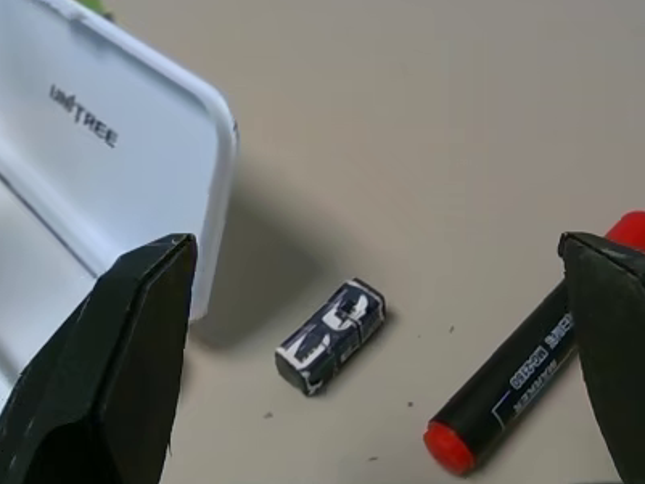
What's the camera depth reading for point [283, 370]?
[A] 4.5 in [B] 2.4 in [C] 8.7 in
C
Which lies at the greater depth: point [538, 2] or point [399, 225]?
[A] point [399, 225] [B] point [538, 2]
B
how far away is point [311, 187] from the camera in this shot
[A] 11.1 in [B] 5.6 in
A
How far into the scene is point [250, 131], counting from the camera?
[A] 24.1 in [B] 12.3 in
B
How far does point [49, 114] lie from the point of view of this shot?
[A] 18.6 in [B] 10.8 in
B
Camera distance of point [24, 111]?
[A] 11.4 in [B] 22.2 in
A
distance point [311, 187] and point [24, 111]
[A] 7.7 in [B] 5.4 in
B
